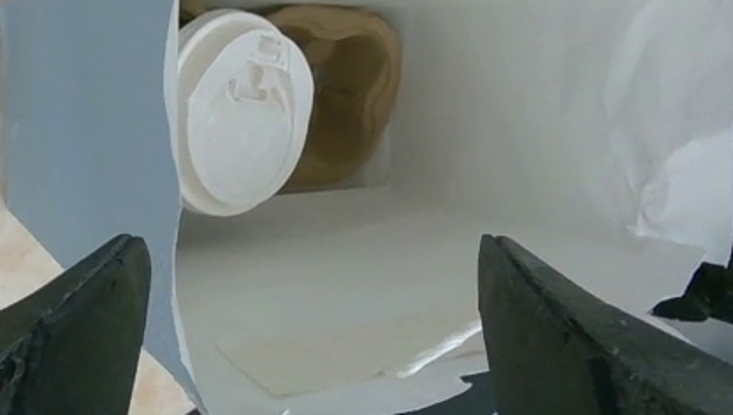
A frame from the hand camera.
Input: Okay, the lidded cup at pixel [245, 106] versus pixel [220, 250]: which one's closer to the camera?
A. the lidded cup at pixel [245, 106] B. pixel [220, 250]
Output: A
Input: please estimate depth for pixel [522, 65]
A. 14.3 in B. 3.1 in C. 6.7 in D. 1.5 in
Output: A
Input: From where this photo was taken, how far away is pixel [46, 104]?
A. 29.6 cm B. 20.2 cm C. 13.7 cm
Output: A
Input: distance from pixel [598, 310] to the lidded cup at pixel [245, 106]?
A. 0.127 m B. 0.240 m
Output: B
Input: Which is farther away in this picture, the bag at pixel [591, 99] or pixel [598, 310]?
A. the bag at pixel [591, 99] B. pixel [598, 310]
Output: A
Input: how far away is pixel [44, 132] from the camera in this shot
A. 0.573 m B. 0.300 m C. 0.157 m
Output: B
